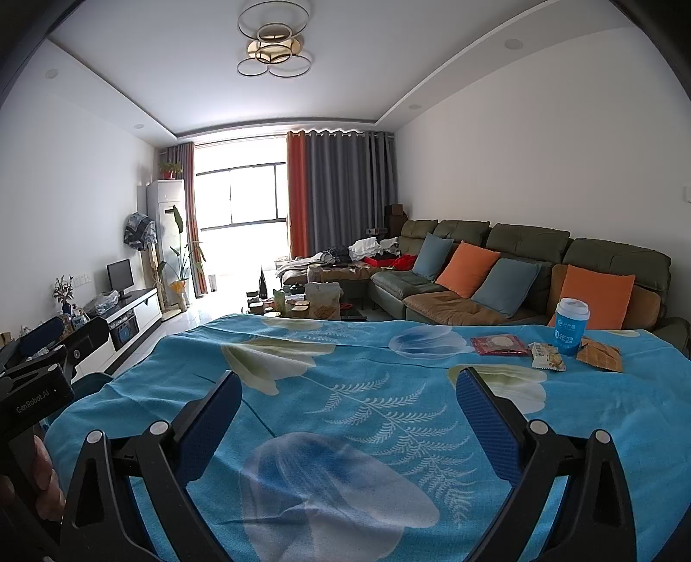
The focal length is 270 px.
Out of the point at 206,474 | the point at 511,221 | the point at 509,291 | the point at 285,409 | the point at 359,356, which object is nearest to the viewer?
the point at 206,474

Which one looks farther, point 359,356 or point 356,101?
point 356,101

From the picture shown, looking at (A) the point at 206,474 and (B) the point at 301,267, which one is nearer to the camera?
(A) the point at 206,474

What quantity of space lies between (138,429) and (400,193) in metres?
3.551

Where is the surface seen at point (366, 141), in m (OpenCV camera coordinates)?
(0.246, -2.114, 3.082)

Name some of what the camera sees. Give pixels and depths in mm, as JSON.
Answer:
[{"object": "cloth", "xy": [345, 389], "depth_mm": 252}]

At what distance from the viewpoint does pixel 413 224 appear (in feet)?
8.777

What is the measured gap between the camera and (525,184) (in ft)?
4.445

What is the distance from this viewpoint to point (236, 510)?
0.382 ft

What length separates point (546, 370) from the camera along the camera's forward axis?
24.0 centimetres

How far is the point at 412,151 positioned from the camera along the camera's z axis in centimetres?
277.6

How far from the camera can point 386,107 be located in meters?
2.420

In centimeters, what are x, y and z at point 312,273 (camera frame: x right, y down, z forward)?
(-23.3, -17.6, 175.5)

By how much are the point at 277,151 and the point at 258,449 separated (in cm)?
373.8

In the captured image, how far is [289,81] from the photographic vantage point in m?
1.710

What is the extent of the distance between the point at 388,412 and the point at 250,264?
147.97 inches

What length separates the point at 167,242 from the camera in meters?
2.494

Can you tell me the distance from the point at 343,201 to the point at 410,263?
1.491 m
